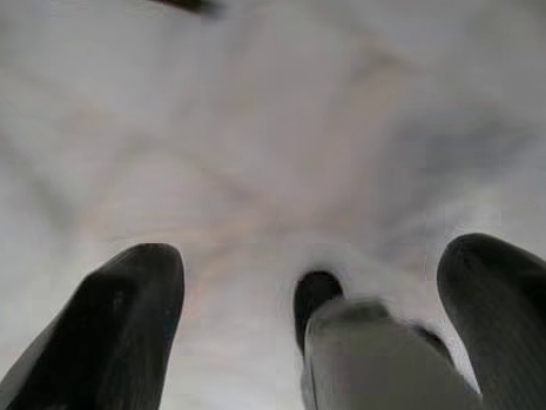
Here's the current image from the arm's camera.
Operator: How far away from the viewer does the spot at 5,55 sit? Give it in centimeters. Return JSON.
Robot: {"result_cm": 73}
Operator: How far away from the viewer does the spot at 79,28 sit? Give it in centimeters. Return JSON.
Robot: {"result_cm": 72}
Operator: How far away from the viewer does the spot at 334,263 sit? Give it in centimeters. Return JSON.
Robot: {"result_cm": 63}
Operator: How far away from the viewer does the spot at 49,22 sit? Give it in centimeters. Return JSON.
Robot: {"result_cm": 72}
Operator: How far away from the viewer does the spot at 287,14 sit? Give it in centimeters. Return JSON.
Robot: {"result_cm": 70}
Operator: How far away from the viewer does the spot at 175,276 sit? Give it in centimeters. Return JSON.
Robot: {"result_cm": 10}
